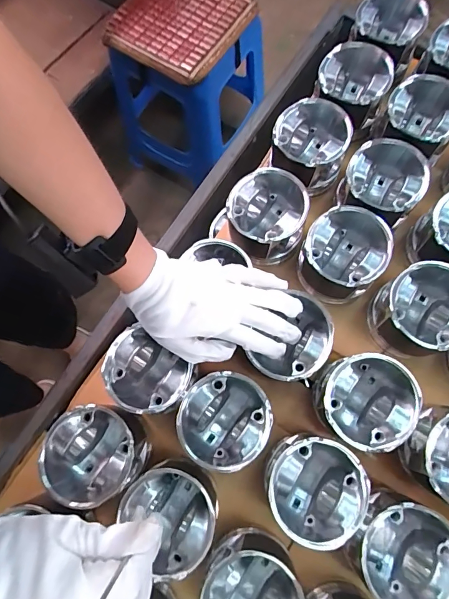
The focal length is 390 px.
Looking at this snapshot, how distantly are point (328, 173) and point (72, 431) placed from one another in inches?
16.37

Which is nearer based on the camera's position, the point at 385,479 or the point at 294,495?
the point at 294,495

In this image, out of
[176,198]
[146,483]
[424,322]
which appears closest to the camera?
[146,483]

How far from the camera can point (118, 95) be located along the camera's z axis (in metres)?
1.07

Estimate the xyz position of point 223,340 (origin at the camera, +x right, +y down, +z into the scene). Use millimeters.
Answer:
(-1, 43, 403)

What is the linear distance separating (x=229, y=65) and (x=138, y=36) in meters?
0.21

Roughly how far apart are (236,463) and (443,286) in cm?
29.5

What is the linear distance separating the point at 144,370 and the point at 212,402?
0.09 m

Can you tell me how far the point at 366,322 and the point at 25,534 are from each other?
40.7 cm

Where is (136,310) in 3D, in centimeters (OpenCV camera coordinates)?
(-8.8, 1.1, 38.9)

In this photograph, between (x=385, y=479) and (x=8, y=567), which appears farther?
(x=385, y=479)

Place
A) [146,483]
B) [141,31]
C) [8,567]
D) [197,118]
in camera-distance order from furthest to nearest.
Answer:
[197,118]
[141,31]
[146,483]
[8,567]

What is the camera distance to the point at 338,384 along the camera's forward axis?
1.295 ft

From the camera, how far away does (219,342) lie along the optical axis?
402 mm

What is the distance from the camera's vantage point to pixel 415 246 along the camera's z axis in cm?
47.0

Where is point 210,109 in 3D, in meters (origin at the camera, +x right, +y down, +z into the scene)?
(-0.035, -0.475, 0.967)

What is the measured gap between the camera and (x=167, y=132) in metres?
1.28

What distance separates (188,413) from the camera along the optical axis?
39.9 cm

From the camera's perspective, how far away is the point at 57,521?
0.26 meters

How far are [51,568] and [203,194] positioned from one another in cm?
43.6

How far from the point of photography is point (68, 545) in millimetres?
247

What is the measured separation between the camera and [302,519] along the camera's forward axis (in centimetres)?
39.0
